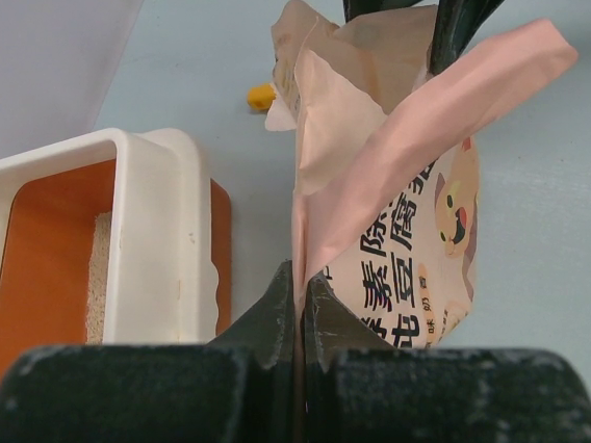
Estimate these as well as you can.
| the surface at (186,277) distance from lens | 34.6 cm |
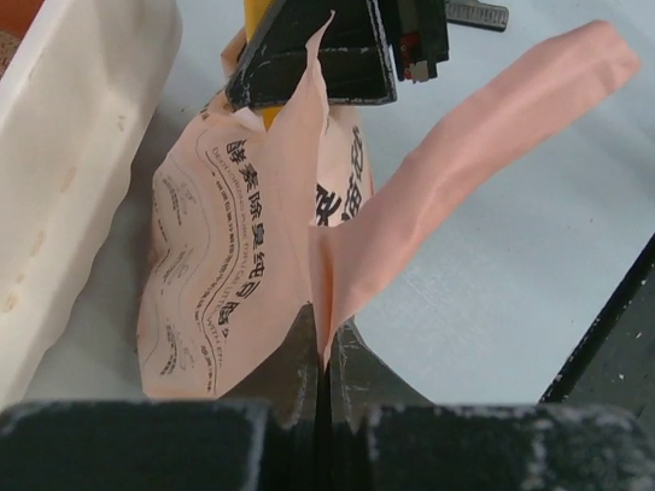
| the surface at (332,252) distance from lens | 11.7 cm |
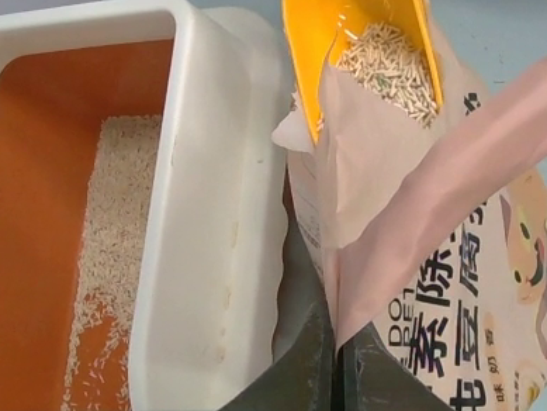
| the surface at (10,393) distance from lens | 48.8 cm |
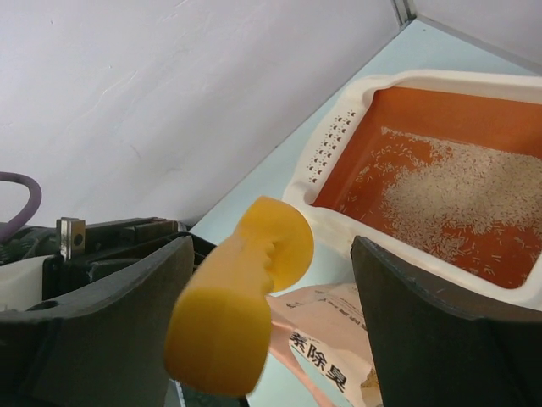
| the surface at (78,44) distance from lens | 51.0 cm |
